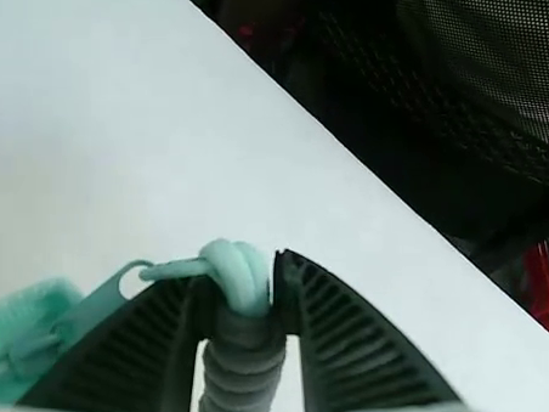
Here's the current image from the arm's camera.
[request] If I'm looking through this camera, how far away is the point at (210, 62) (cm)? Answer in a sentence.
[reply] The range from the camera to the point at (210, 62) is 46.4 cm.
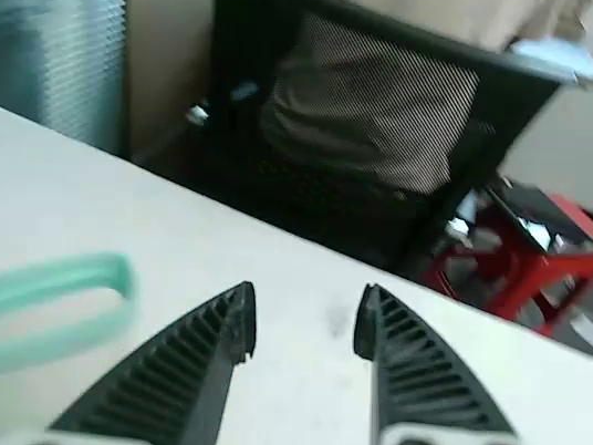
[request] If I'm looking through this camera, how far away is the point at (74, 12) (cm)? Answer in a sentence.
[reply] The range from the camera to the point at (74, 12) is 94.8 cm.
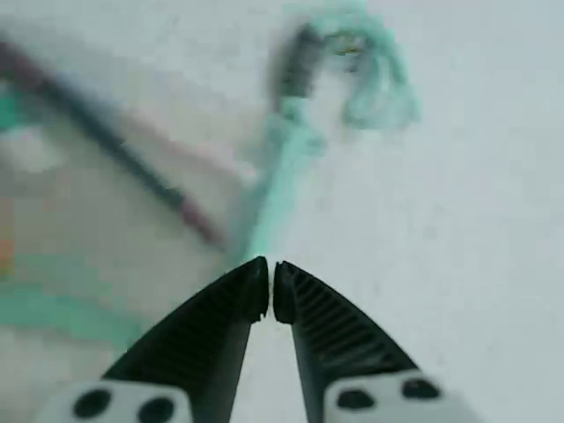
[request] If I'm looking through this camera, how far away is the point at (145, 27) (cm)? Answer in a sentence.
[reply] The range from the camera to the point at (145, 27) is 21.6 cm.
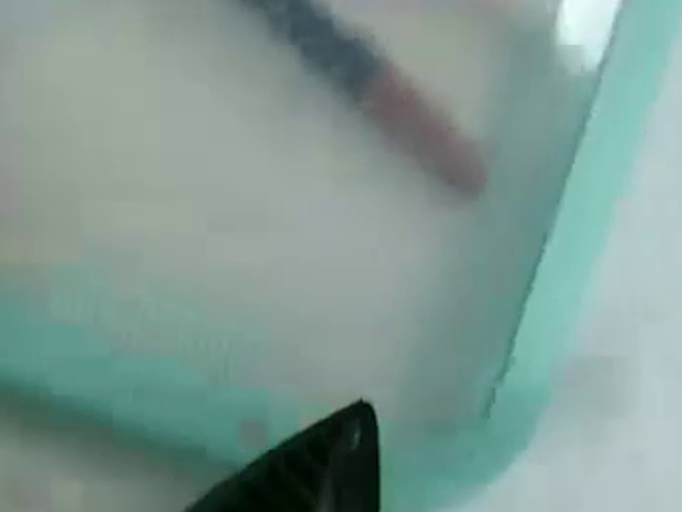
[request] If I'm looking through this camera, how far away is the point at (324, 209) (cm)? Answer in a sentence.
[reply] The range from the camera to the point at (324, 209) is 16.5 cm.
